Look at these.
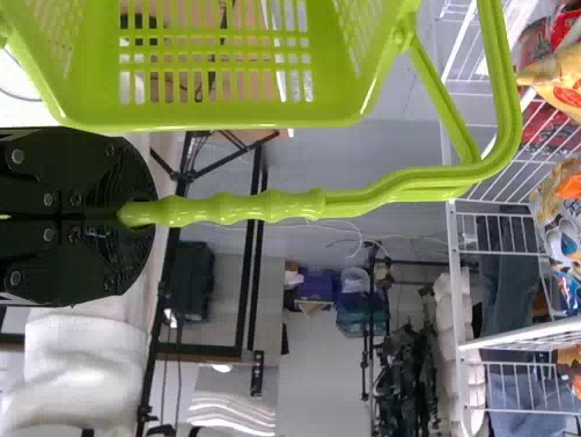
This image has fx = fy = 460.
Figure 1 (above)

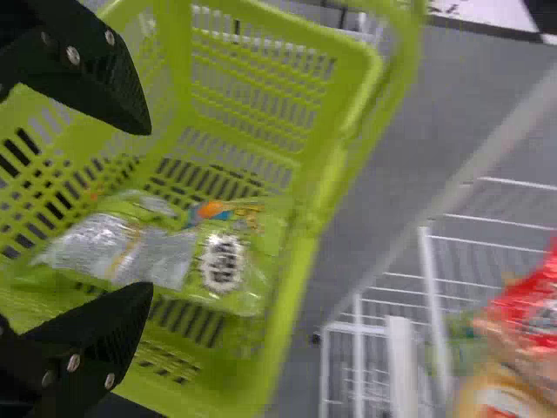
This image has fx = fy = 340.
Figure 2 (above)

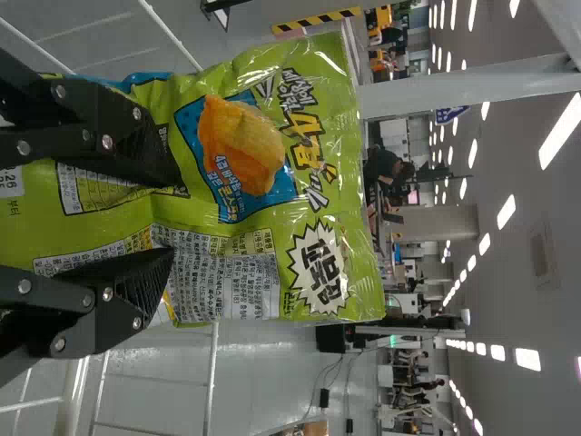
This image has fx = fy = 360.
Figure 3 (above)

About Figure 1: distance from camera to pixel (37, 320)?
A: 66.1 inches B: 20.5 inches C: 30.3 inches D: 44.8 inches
D

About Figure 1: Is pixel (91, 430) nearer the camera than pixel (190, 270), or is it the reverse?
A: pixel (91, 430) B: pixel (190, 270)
A

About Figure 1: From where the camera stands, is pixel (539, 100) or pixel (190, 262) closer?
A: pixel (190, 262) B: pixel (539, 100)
B

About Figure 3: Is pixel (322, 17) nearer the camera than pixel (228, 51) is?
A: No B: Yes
A

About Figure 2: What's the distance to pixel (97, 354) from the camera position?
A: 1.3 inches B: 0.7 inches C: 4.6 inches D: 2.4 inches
C

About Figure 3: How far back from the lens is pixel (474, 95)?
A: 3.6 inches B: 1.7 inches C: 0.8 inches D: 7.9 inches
D

